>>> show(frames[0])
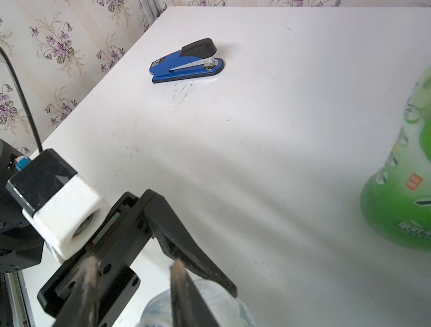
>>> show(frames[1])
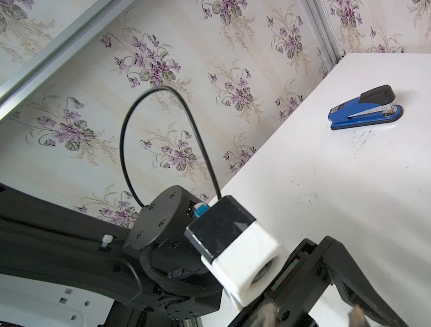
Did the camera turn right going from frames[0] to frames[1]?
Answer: no
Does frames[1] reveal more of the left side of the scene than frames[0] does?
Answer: yes
